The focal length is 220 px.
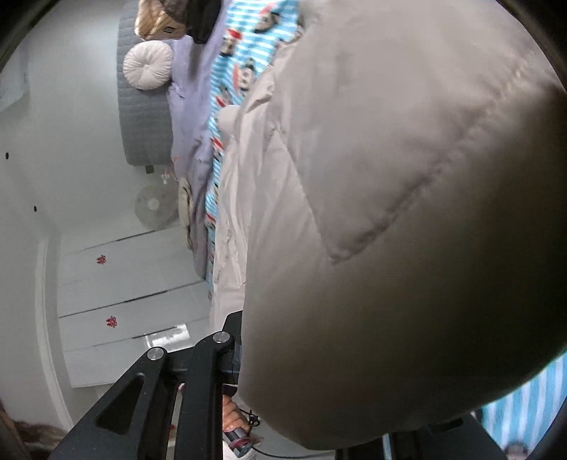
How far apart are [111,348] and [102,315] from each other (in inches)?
12.18

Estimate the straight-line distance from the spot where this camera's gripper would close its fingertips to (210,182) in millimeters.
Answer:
567

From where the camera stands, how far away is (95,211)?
158.5 centimetres

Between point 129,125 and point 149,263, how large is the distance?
1.224m

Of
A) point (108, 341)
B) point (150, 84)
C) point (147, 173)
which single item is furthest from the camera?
point (147, 173)

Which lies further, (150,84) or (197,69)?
(150,84)

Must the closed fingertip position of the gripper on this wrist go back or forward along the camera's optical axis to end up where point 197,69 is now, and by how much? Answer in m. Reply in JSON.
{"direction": "forward", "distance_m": 0.392}

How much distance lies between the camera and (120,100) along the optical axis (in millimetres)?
984

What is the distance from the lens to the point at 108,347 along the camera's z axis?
123.5 centimetres

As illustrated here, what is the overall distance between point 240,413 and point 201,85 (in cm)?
86.2

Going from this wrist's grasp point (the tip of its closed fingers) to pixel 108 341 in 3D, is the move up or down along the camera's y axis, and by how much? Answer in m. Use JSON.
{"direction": "down", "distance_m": 0.812}

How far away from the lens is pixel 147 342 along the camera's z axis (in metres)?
1.432

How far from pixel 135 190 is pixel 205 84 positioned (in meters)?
1.724

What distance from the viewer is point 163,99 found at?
1.102 m

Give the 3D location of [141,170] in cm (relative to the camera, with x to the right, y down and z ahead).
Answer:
(-123.3, -63.1, 160.0)

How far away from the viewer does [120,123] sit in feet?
3.754

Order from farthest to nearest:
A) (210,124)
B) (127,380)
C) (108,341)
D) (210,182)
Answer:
(108,341) → (210,182) → (210,124) → (127,380)

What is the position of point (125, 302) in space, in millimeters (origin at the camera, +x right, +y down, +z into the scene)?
(-1351, 541, 1512)

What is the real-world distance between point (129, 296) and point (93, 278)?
0.464 m

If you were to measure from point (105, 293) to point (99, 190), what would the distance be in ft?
3.142

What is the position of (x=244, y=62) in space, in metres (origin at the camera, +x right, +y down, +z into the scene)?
(-0.052, -0.263, 0.240)

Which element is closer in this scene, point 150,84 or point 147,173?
point 150,84

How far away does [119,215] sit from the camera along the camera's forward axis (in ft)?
5.902

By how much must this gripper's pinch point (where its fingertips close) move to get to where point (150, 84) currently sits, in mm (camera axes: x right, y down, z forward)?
(-807, -1015, 789)

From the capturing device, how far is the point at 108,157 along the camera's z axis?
4.407ft

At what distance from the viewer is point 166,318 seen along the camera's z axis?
63.02 inches
